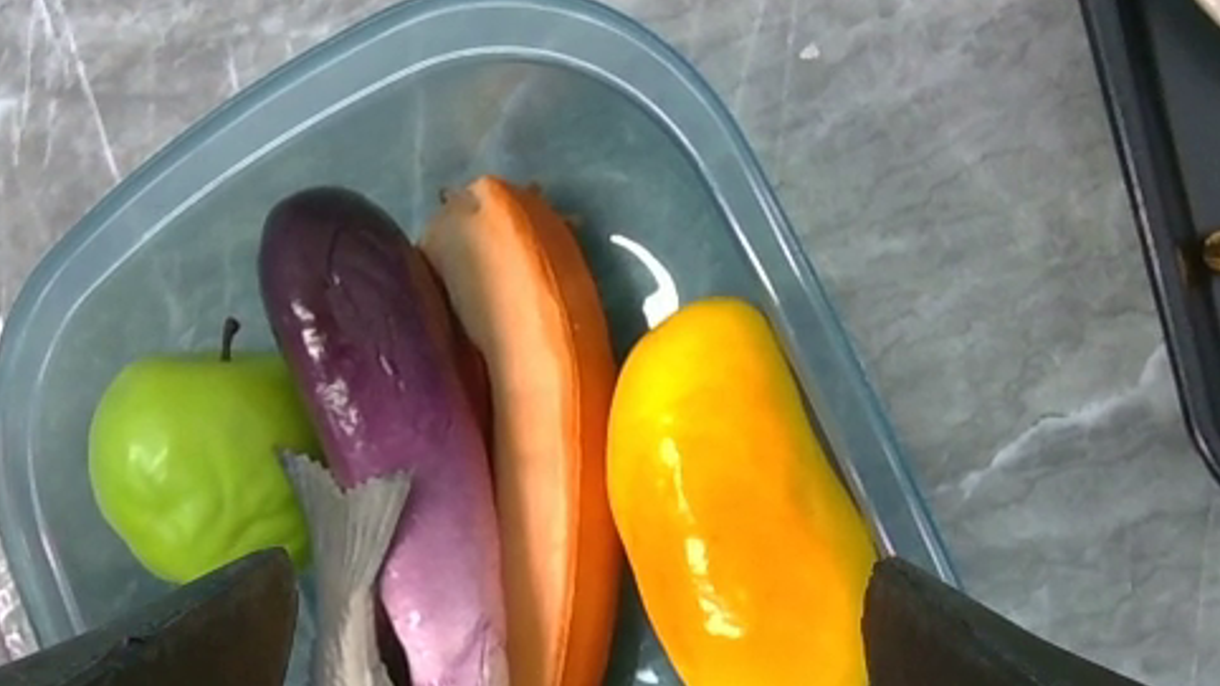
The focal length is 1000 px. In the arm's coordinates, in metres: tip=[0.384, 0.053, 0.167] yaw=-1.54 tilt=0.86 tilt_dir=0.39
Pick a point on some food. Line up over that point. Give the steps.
Food: at (727, 520)
Spot straight below the gripper: (749, 493)
Error right in the picture ≈ -0.005 m
Error up in the picture ≈ -0.007 m
Picture right, in the arm's axes = (cos(yaw), sin(yaw)) = (cos(-1.54), sin(-1.54)) = (0.031, -1.000)
Picture up, in the arm's axes = (-sin(yaw), cos(yaw)) = (1.000, 0.031)
Move = error right × picture right + error up × picture up = -0.005 × (0.031, -1.000) + (-0.007) × (1.000, 0.031) = (-0.007, 0.005) m
New position = tip + move = (0.384, 0.053) + (-0.007, 0.005) = (0.377, 0.058) m
Distance to move = √((-0.007)² + 0.005²) = 0.009 m
Lined up already (within 0.02 m)? 0.009 < 0.02, so yes
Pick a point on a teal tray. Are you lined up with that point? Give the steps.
Teal tray: at (515, 29)
Spot straight below the gripper: (749, 493)
Error right in the picture ≈ -0.047 m
Error up in the picture ≈ 0.107 m
Picture right, in the arm's axes = (cos(yaw), sin(yaw)) = (cos(-1.54), sin(-1.54)) = (0.031, -1.000)
Picture up, in the arm's axes = (-sin(yaw), cos(yaw)) = (1.000, 0.031)
Move = error right × picture right + error up × picture up = -0.047 × (0.031, -1.000) + 0.107 × (1.000, 0.031) = (0.106, 0.050) m
New position = tip + move = (0.384, 0.053) + (0.106, 0.050) = (0.490, 0.103) m
Distance to move = √(0.106² + 0.050²) = 0.117 m
Lined up (within 0.02 m)? 0.117 ≥ 0.02, so no
